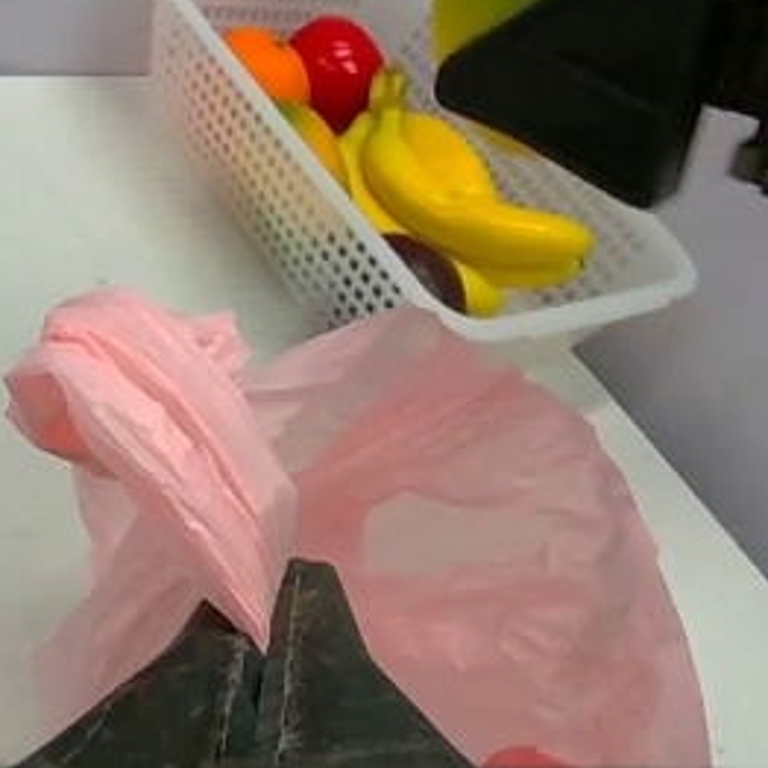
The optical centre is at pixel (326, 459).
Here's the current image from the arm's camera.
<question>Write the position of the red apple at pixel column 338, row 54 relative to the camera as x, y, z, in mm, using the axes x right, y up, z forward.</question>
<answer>8, 271, 770</answer>
